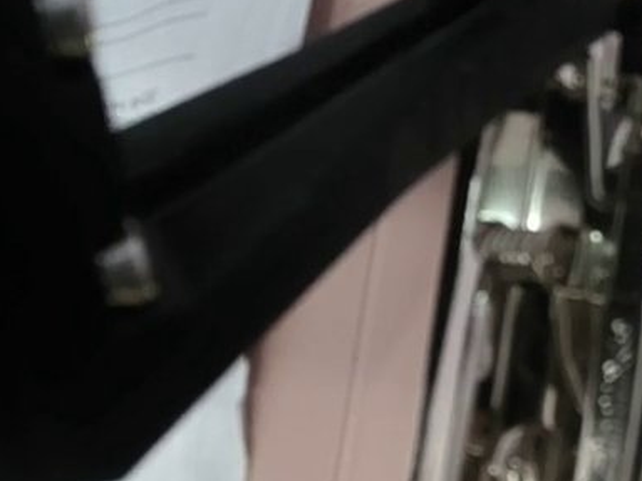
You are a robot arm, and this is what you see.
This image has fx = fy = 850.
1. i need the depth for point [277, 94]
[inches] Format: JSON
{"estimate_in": 4.0}
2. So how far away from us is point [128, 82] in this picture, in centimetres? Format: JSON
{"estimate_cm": 19.0}
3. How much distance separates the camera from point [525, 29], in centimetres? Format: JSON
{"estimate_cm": 8.9}
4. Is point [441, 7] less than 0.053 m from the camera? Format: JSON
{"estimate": false}
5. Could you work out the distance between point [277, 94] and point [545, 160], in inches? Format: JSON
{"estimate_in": 1.3}
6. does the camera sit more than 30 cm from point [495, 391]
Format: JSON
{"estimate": false}
